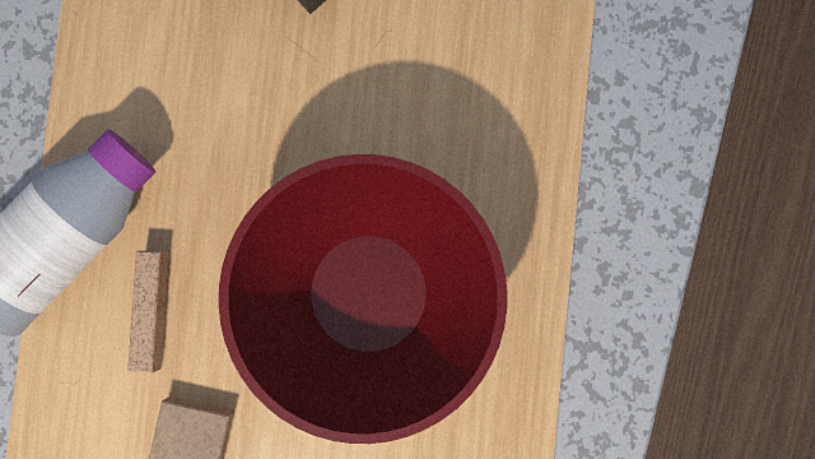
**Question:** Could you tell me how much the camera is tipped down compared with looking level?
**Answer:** 87 deg

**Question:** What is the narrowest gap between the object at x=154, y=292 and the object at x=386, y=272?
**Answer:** 54 mm

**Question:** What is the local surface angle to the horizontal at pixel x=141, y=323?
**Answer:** 0 deg

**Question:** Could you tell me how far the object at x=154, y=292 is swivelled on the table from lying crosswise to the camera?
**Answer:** 87 deg

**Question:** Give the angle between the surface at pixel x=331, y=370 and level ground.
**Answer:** 57 deg

